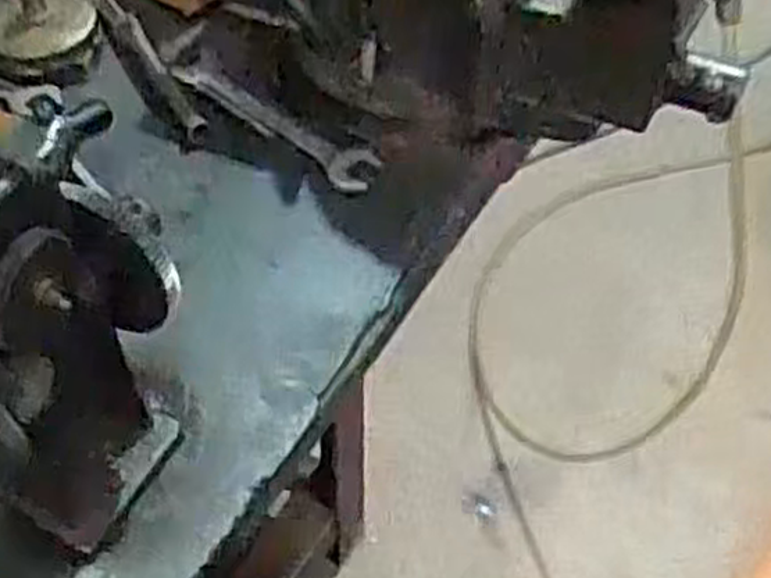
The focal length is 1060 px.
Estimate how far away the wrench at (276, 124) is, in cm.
66.6
